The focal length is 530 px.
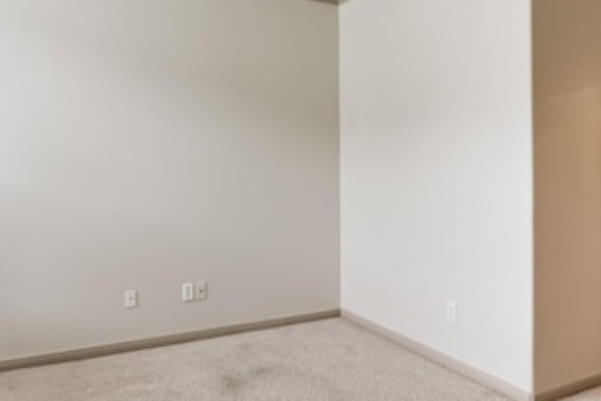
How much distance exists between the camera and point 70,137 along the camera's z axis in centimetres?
326

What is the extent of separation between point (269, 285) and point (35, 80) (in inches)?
85.9

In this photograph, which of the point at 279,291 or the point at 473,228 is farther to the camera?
the point at 279,291

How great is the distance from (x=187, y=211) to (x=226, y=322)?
2.87 feet

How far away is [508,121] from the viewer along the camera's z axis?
2935 millimetres

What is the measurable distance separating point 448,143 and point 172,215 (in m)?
1.89

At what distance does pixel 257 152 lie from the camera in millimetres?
3955

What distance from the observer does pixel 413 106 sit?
3.59 metres

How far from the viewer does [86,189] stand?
3.33 meters

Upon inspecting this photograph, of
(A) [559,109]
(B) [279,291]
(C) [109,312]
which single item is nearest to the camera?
(A) [559,109]

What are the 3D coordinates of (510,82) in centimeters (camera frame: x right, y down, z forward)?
(112, -65, 290)

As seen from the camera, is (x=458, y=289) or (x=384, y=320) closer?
(x=458, y=289)

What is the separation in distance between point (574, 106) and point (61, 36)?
3.07m

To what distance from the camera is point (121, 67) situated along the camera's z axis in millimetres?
3388

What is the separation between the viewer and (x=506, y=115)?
295cm

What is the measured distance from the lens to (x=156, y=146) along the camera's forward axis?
3.55 meters

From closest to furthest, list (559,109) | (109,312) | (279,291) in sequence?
(559,109) < (109,312) < (279,291)

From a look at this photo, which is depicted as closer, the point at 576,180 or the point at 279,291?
the point at 576,180

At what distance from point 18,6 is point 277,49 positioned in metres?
1.82

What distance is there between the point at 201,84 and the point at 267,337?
1.88 metres

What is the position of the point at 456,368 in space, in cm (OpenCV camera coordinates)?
(91, 99, 334)

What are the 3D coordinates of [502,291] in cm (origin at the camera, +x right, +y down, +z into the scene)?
(109, 48, 304)

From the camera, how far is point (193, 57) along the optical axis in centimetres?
364
